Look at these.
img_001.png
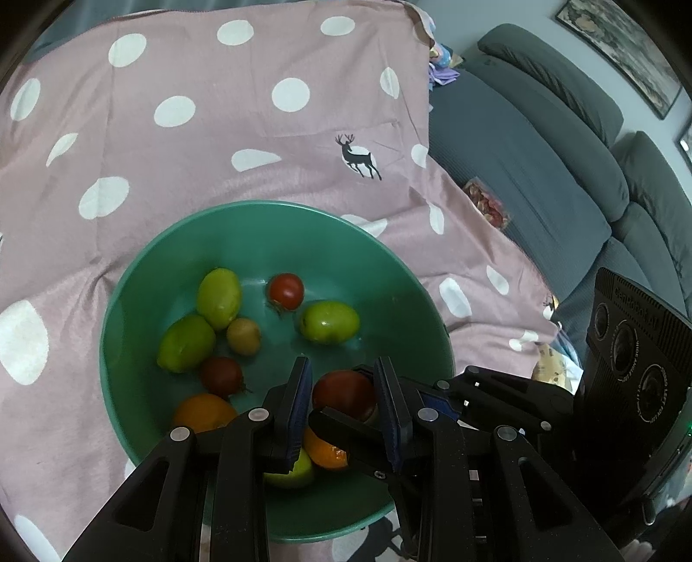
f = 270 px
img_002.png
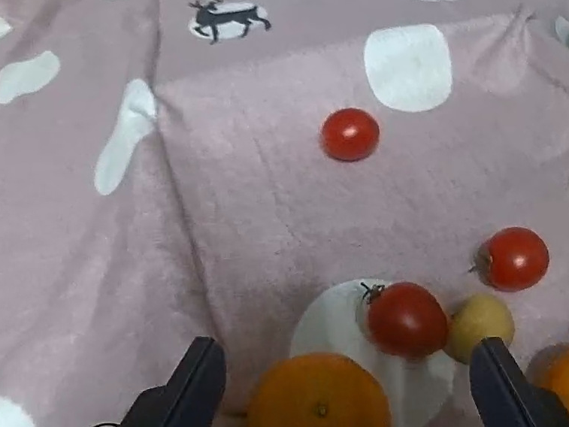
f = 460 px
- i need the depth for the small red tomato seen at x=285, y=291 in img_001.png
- The small red tomato seen at x=285, y=291 in img_001.png sits 20.8 cm from the camera.
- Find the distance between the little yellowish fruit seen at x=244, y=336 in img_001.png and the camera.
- The z-distance from the camera to the little yellowish fruit seen at x=244, y=336 in img_001.png is 17.5 cm.
